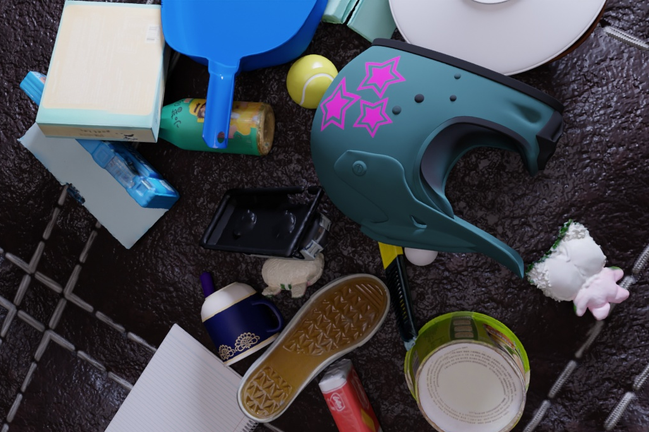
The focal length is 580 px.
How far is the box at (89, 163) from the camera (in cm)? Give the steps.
Edges: (19, 84), (158, 220)
Physical size ≈ 26.7 cm
Size in the image = √((158 − 19)² + (220 − 84)²) = 194 px
Distance = focal length × physical size / size in the image = 580 × 26.7 / 194 = 79.8 cm
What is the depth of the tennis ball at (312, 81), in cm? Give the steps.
Edges: (324, 56), (295, 103)
Physical size ≈ 6.8 cm
Size in the image = √((324 − 295)² + (103 − 56)²) = 55 px
Distance = focal length × physical size / size in the image = 580 × 6.8 / 55 = 71.7 cm
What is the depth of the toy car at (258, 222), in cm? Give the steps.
Edges: (213, 217), (330, 225)
Physical size ≈ 14.5 cm
Size in the image = √((330 − 213)² + (225 − 217)²) = 117 px
Distance = focal length × physical size / size in the image = 580 × 14.5 / 117 = 71.9 cm
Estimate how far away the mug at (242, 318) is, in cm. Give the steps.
Edges: (205, 272), (247, 356)
Physical size ≈ 12.2 cm
Size in the image = √((247 − 205)² + (356 − 272)²) = 94 px
Distance = focal length × physical size / size in the image = 580 × 12.2 / 94 = 75.3 cm
